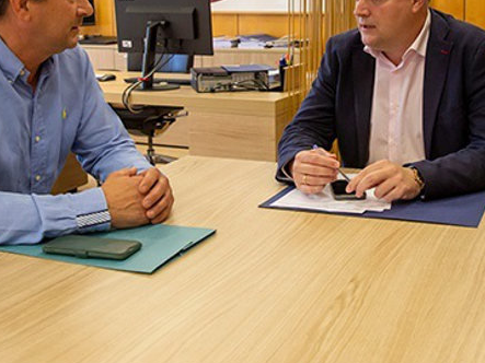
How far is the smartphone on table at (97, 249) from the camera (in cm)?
153.3
